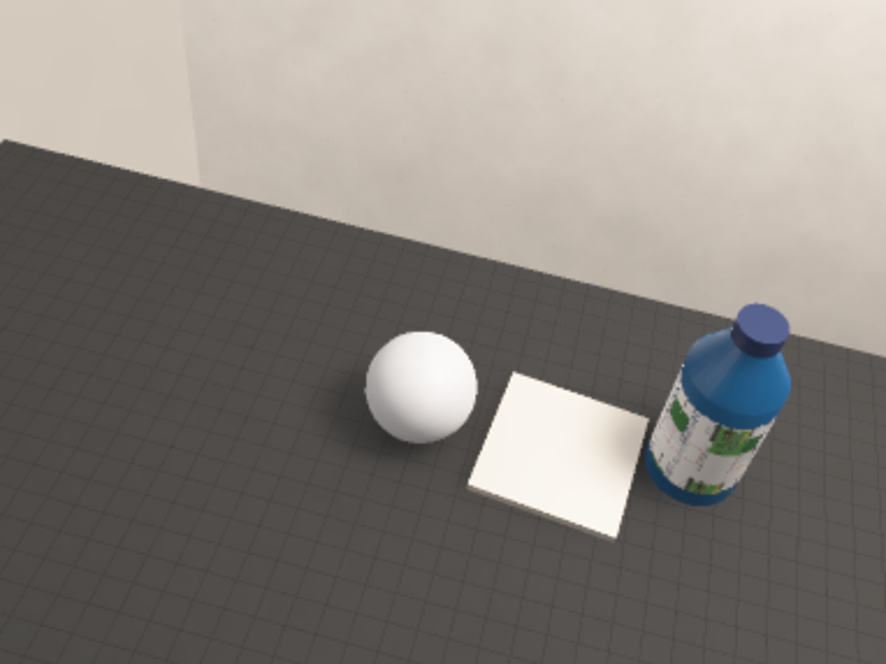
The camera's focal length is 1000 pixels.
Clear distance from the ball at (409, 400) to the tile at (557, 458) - 2.1cm
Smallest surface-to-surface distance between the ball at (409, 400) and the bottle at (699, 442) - 12.0cm
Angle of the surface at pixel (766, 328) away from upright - 89°
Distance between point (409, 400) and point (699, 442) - 17.8cm
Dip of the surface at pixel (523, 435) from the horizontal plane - 0°
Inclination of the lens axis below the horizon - 50°
